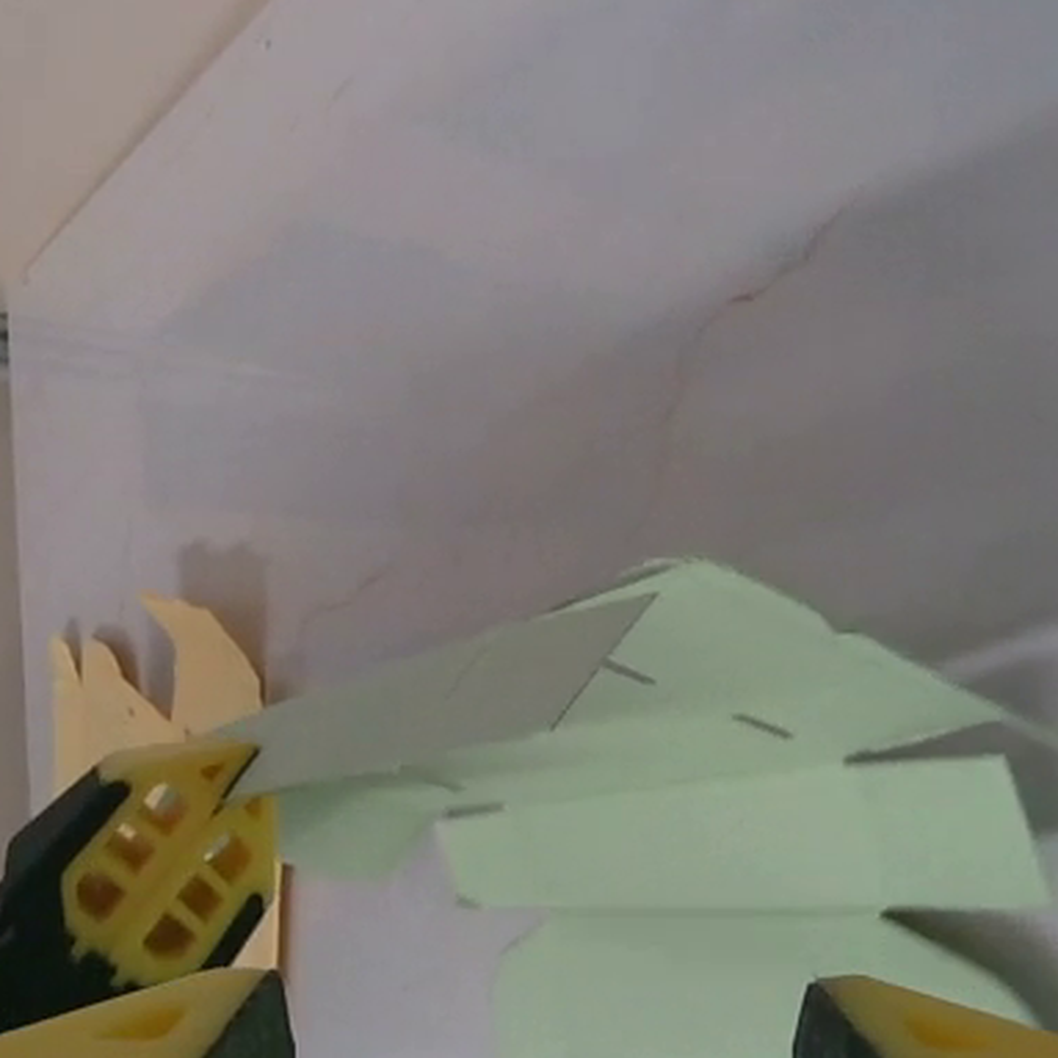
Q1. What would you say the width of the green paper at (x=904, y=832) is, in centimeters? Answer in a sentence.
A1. I'd estimate 3.9 cm.

